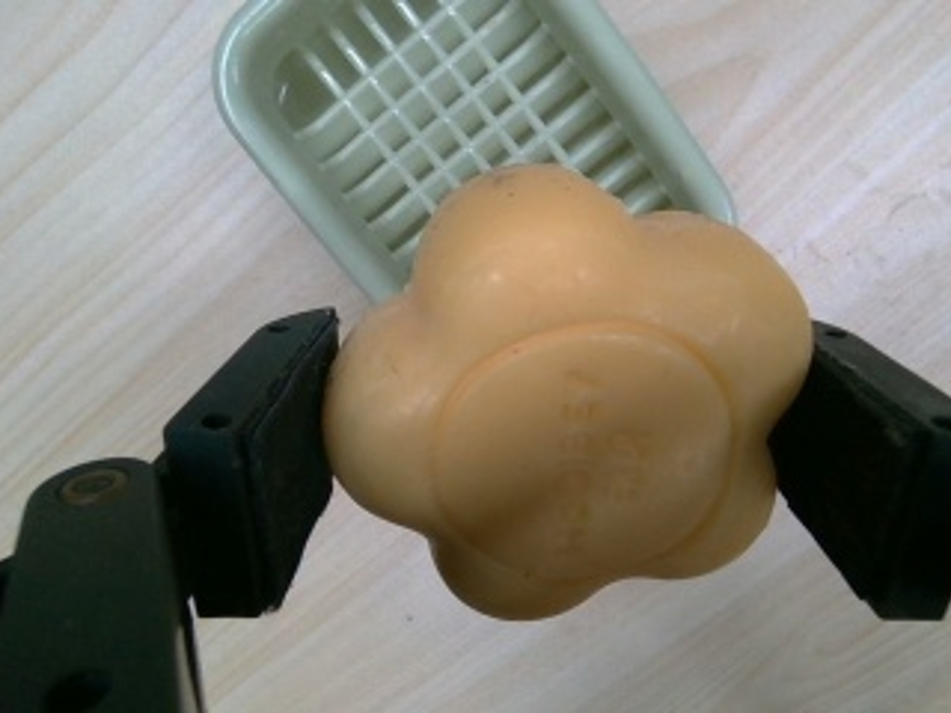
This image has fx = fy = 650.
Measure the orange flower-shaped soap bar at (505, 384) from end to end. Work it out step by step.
Real size ≈ 6.3 cm
Edge pixels: (353, 332), (775, 476)
Apparent size = √((775 - 353)² + (476 - 332)²) = 446 px
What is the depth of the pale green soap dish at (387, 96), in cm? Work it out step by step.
Real size ≈ 9.8 cm
Edge pixels: (256, 163), (647, 77)
Apparent size = √((647 - 256)² + (163 - 77)²) = 400 px
Distance from the camera = focal length × real size / apparent size = 650 × 9.8 / 400 = 15.9 cm
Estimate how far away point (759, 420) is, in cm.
8.6
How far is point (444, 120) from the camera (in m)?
0.170
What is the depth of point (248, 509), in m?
0.071
